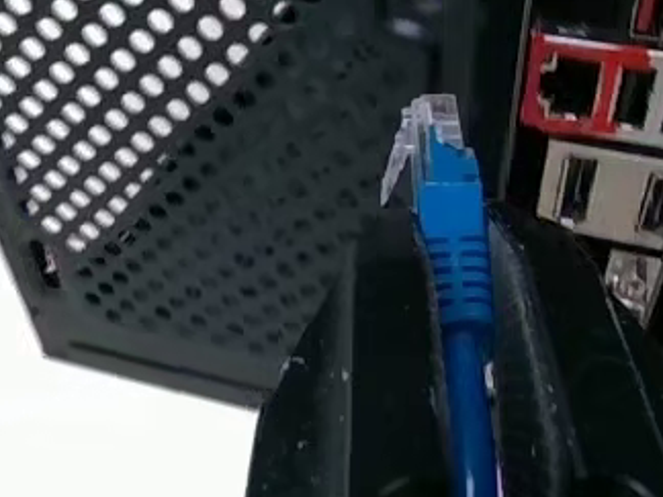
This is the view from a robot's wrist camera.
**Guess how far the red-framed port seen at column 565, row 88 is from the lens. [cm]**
13.8

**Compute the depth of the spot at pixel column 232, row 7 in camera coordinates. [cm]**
14.3

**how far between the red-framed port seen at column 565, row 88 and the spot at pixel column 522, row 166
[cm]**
2.0

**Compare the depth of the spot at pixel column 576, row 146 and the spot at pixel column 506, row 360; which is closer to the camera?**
spot at pixel column 506, row 360

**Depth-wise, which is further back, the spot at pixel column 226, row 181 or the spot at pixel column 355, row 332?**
spot at pixel column 226, row 181

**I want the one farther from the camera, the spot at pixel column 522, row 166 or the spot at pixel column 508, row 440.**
spot at pixel column 522, row 166

